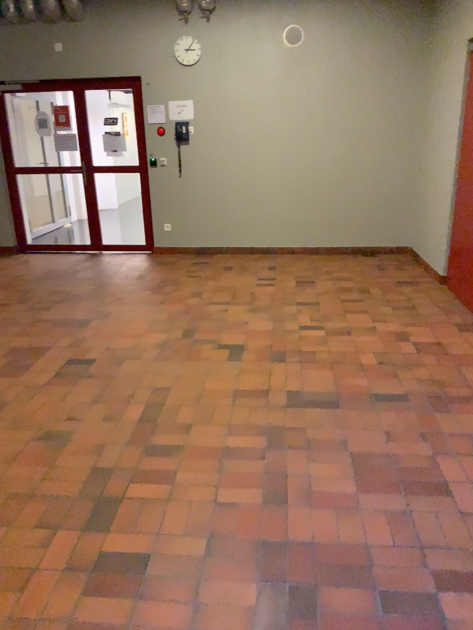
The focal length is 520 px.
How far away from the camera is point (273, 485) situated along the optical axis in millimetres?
2332

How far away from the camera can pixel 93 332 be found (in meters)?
4.16

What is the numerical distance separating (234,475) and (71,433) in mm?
934

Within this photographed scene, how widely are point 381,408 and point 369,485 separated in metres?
0.70

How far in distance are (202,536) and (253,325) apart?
2.33 m

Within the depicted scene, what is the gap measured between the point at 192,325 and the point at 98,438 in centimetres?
168

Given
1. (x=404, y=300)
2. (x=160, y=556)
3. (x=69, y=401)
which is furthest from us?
(x=404, y=300)

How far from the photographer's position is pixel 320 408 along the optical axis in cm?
296

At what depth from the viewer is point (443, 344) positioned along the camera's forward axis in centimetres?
379

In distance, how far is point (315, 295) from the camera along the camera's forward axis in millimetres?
4914

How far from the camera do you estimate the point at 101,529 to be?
2088 millimetres

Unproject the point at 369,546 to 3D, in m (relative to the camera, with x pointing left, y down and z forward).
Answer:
(-0.51, 0.90, 1.98)

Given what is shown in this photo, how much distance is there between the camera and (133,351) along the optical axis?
3.76 meters

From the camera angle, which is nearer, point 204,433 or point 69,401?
point 204,433

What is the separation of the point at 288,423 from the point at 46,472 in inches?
48.6

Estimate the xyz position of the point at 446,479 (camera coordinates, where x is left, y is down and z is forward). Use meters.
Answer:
(-0.94, 0.77, 2.34)

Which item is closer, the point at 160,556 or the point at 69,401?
the point at 160,556

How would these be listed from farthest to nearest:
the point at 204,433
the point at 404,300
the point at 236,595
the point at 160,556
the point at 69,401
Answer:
the point at 404,300 > the point at 69,401 > the point at 204,433 > the point at 160,556 > the point at 236,595

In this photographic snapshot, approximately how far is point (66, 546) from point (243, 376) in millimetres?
1598

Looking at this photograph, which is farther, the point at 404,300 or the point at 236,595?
the point at 404,300

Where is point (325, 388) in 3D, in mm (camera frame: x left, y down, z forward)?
(-546, 492, 3186)

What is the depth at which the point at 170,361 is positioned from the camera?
11.8ft

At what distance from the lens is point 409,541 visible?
78.8 inches
